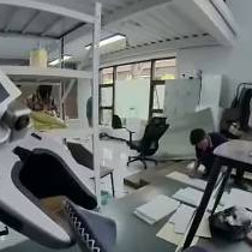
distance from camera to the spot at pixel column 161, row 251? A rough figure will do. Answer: Maybe 3 ft.
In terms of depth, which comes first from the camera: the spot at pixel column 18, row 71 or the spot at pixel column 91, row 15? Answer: The spot at pixel column 18, row 71.
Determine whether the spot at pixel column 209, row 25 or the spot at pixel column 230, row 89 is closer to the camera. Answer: Going with the spot at pixel column 209, row 25.
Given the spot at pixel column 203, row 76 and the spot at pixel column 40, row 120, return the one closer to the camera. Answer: The nearer one is the spot at pixel column 40, row 120.
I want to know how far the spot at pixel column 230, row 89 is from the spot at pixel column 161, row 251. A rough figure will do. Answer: Looks like 12 ft.
